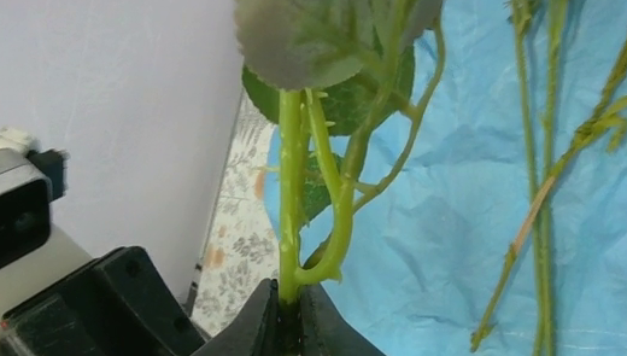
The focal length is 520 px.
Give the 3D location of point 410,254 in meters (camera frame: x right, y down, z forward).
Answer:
(0.081, 0.064, 0.439)

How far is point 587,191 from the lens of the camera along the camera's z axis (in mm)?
333

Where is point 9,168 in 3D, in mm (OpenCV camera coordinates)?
(-117, -4, 196)

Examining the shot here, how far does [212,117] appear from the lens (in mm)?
869

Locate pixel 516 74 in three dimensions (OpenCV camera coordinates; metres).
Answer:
(0.151, -0.077, 0.404)

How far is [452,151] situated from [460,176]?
2.4cm

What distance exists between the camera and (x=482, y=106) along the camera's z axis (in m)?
0.421

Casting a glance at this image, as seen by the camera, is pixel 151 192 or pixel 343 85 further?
pixel 151 192

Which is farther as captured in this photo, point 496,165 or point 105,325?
point 496,165

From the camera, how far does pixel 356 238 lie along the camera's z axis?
0.493 meters

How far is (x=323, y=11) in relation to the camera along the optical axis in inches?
3.63

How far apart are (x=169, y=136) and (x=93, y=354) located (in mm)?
666

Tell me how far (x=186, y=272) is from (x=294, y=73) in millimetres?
812

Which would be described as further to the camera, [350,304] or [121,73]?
[121,73]

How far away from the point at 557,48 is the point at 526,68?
2.8 centimetres

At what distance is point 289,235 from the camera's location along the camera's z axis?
0.398ft

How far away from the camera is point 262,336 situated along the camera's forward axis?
9.8 cm

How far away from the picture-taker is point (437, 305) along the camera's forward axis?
407mm

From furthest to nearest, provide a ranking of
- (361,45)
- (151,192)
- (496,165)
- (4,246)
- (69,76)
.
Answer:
(151,192)
(69,76)
(496,165)
(4,246)
(361,45)

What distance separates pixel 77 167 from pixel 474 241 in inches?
23.48

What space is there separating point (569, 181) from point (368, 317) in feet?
0.675

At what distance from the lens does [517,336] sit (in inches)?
13.80

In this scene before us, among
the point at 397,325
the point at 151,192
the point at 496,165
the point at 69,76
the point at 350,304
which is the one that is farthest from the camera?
the point at 151,192
